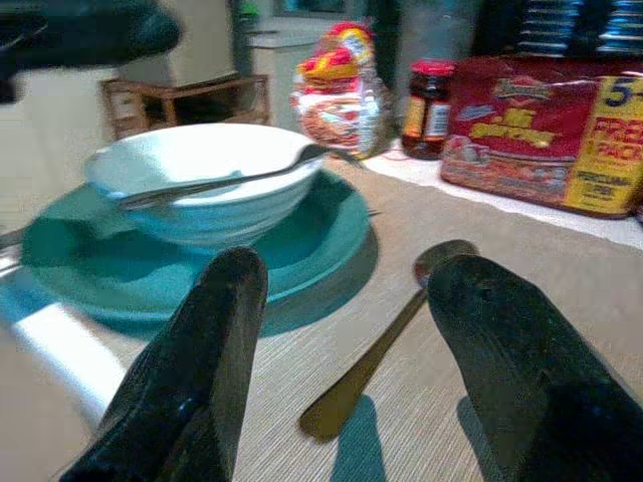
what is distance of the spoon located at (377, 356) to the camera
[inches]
Along the camera's viewing axis, the spoon located at (377, 356) is 8.7 in out.

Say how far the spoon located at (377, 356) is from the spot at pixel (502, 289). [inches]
The actual distance between the spoon located at (377, 356) and the spot at pixel (502, 289) is close to 6.1 in.

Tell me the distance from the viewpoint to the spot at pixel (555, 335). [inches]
From the lens, the spot at pixel (555, 335) is about 2.6 in away.

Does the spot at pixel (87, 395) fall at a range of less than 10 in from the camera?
Yes.

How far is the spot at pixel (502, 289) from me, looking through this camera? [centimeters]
The spot at pixel (502, 289) is at a depth of 7.7 cm.

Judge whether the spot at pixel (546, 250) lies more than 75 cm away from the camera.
No.

